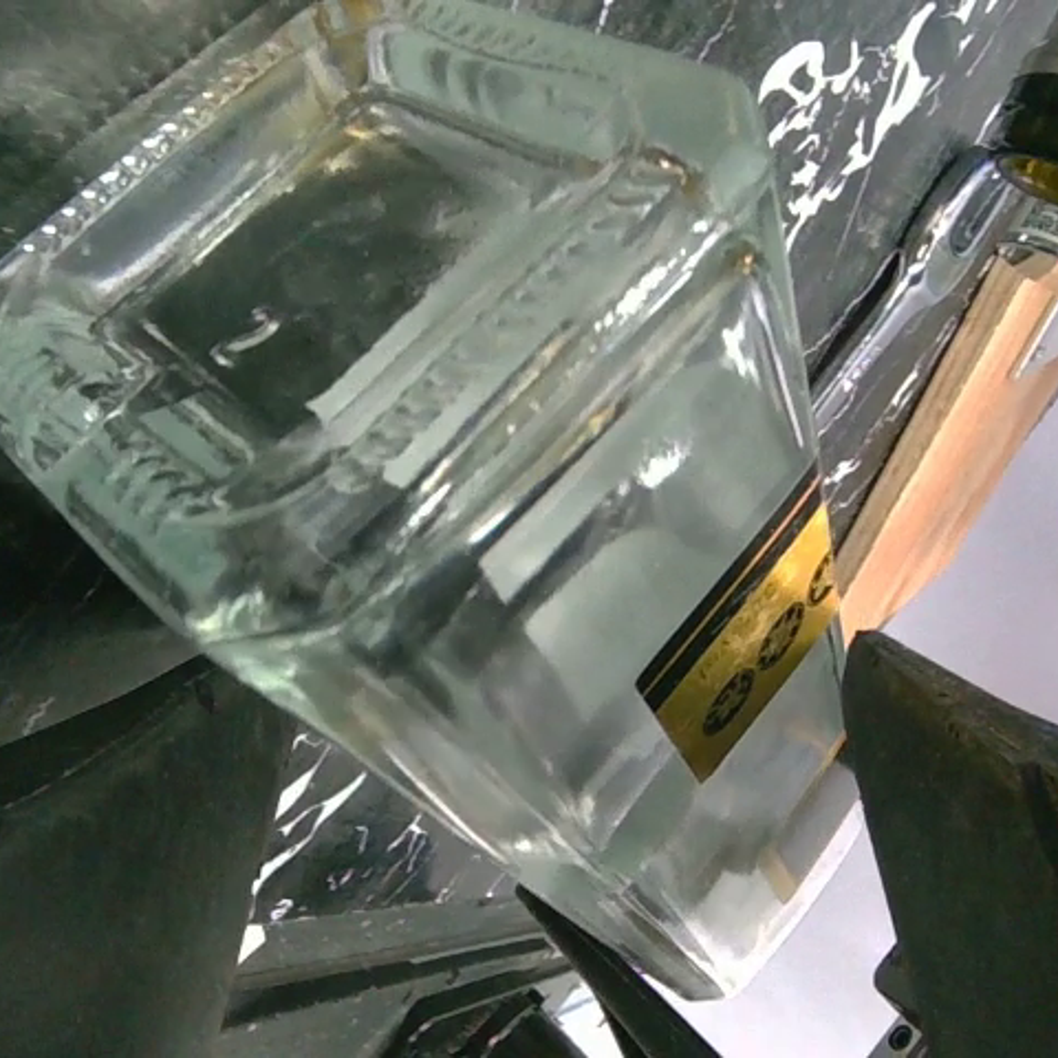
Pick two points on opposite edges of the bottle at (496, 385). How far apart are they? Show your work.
True size ≈ 10.8 cm
Edge pixels: (143, 129), (839, 634)
Size in the image = √((839 − 143)² + (634 − 129)²) = 860 px
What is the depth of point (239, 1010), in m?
0.25
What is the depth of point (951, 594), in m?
0.70
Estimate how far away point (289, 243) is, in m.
0.09
